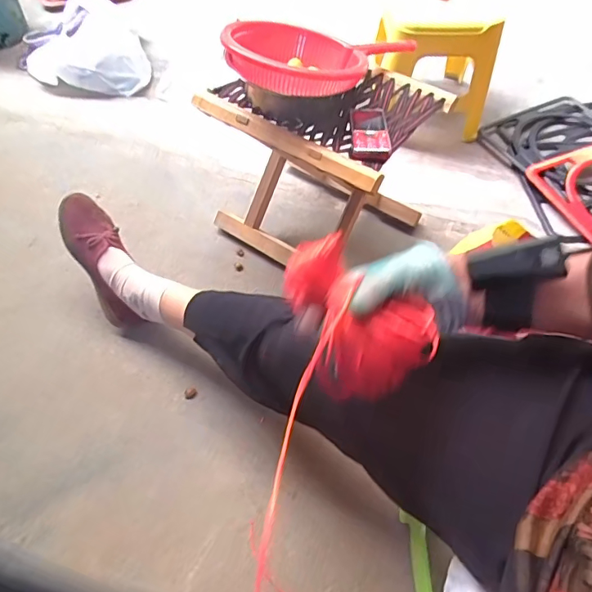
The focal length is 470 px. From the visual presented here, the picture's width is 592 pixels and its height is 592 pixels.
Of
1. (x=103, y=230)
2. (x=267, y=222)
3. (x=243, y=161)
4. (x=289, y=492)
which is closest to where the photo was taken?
(x=289, y=492)

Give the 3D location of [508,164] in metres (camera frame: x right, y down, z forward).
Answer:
(0.504, -0.312, 1.106)

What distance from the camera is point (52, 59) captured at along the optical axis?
1261 mm

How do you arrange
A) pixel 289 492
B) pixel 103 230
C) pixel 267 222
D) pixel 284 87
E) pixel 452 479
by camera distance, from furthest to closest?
pixel 267 222, pixel 103 230, pixel 289 492, pixel 284 87, pixel 452 479

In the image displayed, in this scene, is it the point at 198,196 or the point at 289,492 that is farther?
the point at 198,196

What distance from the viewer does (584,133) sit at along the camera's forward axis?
3.825ft

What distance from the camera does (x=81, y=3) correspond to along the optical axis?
142.2 cm

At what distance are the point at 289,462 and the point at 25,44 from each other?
1.390 m

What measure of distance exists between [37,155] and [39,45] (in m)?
0.441

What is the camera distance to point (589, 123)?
1.180m

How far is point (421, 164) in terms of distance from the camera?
114.1 centimetres

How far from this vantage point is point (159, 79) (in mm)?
1326

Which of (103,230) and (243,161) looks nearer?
(103,230)

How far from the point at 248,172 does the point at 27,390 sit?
2.094ft

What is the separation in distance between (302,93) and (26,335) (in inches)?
25.65

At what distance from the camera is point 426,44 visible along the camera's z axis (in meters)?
0.975

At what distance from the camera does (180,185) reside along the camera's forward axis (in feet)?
3.492

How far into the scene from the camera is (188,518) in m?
0.689

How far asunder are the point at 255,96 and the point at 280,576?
0.706 m

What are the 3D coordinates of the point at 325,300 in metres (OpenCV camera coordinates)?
(0.024, 0.004, 0.384)

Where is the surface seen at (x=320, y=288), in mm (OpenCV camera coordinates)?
(20, -6, 379)

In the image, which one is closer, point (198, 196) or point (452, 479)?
point (452, 479)

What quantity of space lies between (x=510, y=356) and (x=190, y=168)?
895mm
